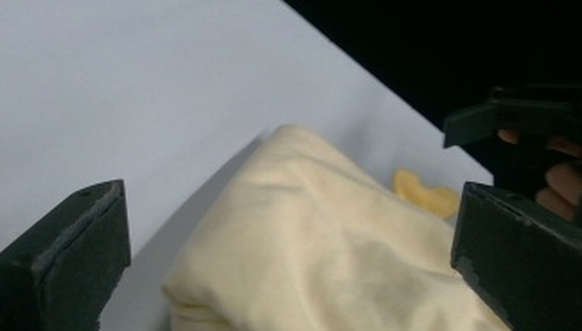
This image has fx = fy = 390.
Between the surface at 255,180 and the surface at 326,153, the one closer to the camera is the surface at 255,180.
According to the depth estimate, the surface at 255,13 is 40.7cm from the camera.
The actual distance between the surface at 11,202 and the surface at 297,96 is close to 24.4cm.
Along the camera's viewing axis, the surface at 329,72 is 41.7cm out.
